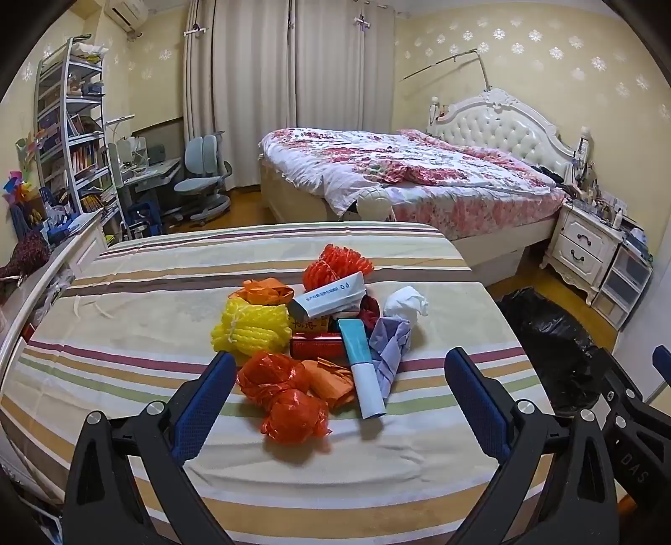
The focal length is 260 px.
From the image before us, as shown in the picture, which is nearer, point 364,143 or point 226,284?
point 226,284

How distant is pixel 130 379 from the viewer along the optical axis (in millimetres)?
187

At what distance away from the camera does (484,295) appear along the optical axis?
30.9 centimetres

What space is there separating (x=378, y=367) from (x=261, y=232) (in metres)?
0.339

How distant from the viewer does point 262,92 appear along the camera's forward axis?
2.088 m

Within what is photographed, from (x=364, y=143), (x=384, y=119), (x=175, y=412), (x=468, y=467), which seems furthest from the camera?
(x=384, y=119)

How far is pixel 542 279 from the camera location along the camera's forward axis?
140.3 centimetres

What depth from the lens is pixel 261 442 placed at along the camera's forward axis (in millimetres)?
161

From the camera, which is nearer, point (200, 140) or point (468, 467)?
point (468, 467)

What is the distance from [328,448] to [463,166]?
1.294 meters

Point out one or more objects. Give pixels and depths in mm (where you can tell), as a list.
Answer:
- white box (327, 300): 236 mm
- bookshelf (71, 138)
- grey chair (201, 176): 2114 mm
- striped tablecloth (146, 318): 261 mm
- white paper ball (404, 303): 228 mm

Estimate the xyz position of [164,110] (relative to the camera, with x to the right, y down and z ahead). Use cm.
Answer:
(-183.7, -180.3, 177.8)

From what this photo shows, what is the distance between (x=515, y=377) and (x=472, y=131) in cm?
271.7

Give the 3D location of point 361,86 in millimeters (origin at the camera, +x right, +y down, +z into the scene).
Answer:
(268, -2355, 2444)

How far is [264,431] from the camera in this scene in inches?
6.21

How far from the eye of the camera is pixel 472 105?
6.249 feet

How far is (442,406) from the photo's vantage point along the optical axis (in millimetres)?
187

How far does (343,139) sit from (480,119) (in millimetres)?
1473
